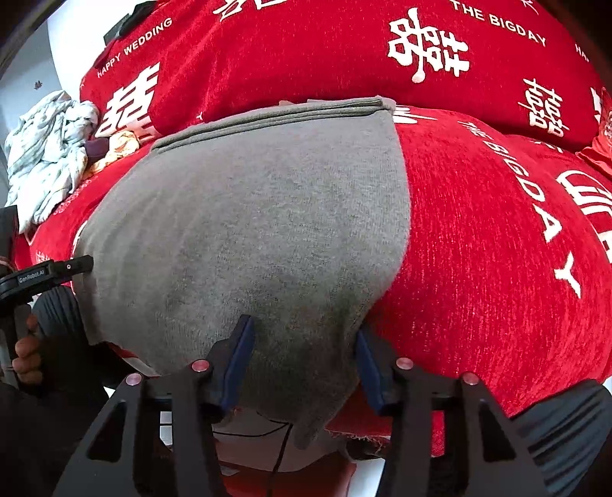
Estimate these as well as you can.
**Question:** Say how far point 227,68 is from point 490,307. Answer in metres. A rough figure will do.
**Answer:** 0.64

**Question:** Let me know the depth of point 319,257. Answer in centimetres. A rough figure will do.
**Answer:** 13

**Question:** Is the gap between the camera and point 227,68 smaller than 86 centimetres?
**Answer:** yes

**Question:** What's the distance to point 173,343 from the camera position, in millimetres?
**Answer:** 131

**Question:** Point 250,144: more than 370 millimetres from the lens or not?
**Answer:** no

